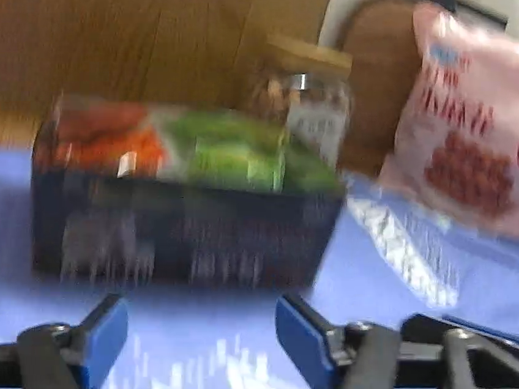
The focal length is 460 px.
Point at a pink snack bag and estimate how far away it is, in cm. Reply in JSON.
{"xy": [491, 102], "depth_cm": 42.8}
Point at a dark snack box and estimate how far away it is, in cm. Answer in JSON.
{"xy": [144, 193], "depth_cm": 26.5}
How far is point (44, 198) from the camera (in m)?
0.25
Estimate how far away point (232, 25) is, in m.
0.45
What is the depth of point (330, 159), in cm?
43.8
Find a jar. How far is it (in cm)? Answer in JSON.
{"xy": [300, 88], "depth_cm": 40.3}
